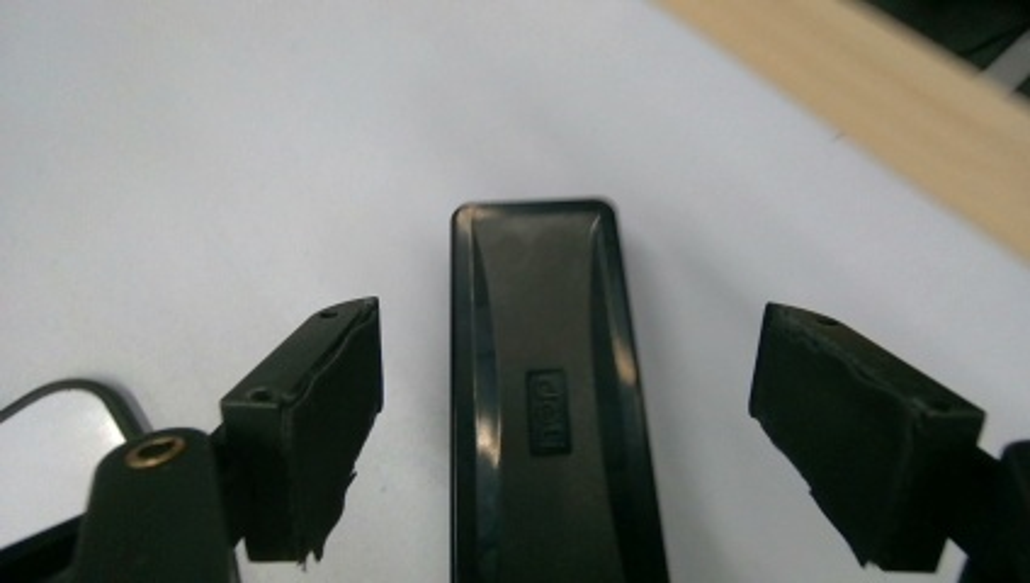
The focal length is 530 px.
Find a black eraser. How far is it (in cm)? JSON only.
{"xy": [552, 402], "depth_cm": 13.2}
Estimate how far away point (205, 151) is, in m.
0.202
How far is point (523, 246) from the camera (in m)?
0.150
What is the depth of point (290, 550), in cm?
6.7
